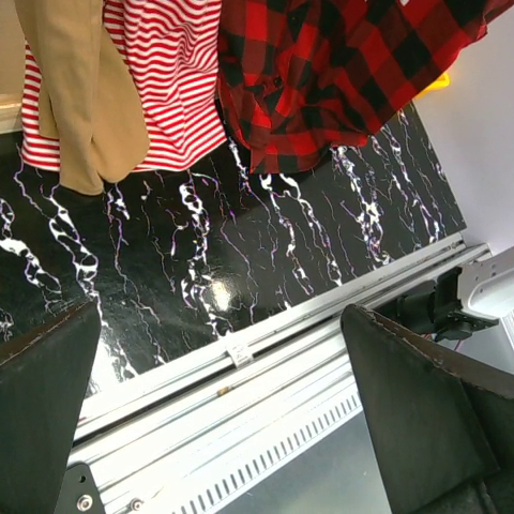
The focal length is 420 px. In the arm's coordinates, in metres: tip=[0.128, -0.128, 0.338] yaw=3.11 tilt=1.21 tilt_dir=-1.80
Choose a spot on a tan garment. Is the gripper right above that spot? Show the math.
Tan garment: at (91, 107)
Going straight down, the gripper lands at: (77, 360)
Gap right in the picture ≈ -0.027 m (measured in the arm's xy plane; from this camera angle, the point appears right of the landing spot)
Gap up in the picture ≈ 0.236 m
Picture right, in the arm's axes = (cos(yaw), sin(yaw)) = (cos(3.11), sin(3.11)) = (-1.000, 0.032)
Picture up, in the arm's axes = (-sin(yaw), cos(yaw)) = (-0.032, -1.000)
Move = gap right × picture right + gap up × picture up = -0.027 × (-1.000, 0.032) + 0.236 × (-0.032, -1.000) = (0.019, -0.237) m
Target = tip + move = (0.128, -0.128) + (0.019, -0.237) = (0.147, -0.365) m
Distance to move = √(0.019² + (-0.237)²) = 0.238 m
Lined up (within 0.02 m)? 0.238 ≥ 0.02, so no
